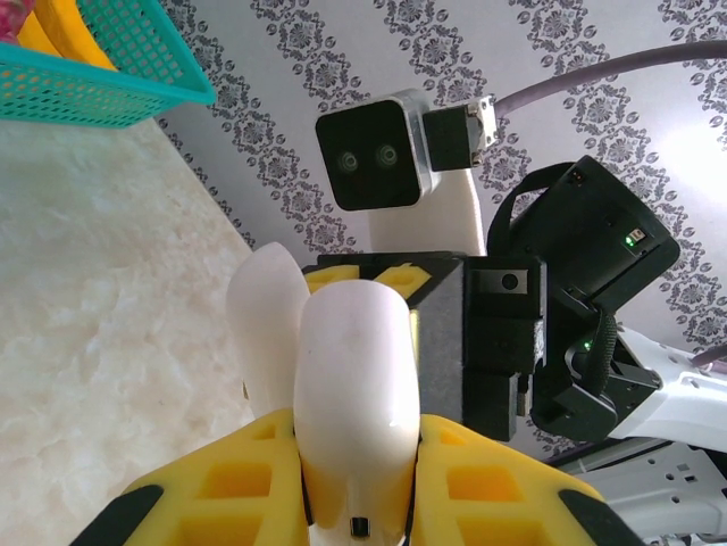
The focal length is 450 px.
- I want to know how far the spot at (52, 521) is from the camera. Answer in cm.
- Its depth is about 25.3 cm.
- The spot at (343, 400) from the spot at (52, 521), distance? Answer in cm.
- Just about 28.0 cm.
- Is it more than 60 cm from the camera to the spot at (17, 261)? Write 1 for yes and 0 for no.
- 0
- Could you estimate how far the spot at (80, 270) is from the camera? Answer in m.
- I'd estimate 0.357 m.
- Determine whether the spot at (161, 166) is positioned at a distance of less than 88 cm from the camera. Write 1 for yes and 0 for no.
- 1
